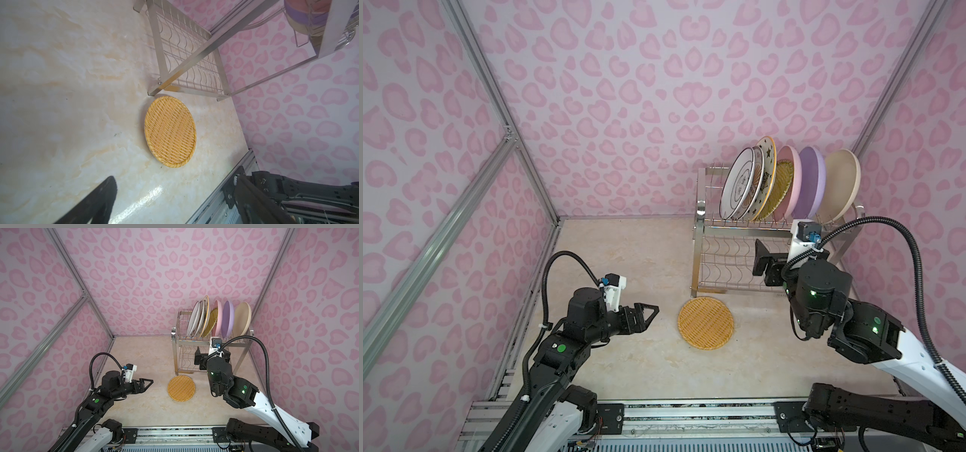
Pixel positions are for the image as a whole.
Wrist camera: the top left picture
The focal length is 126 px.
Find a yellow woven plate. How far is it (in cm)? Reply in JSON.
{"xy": [169, 130], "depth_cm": 33.9}
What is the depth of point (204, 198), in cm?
37.0
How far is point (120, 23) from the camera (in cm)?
33.4
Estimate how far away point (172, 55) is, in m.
0.446
